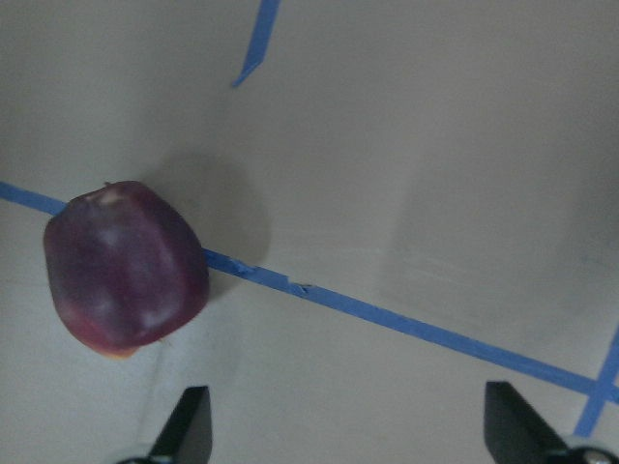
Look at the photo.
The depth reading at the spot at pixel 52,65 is 259 mm.
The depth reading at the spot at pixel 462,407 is 266 mm.
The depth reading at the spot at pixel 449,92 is 243 mm.
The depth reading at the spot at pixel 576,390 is 259 mm.
